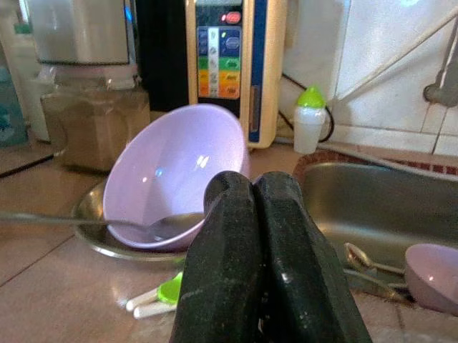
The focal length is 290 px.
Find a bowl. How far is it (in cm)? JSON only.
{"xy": [162, 171], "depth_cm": 30.9}
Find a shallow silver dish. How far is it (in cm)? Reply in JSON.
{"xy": [89, 207], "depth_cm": 26.7}
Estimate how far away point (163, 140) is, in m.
0.305
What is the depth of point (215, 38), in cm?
41.0
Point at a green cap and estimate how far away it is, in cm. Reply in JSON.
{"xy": [312, 99], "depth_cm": 46.4}
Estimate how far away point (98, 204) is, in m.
0.274
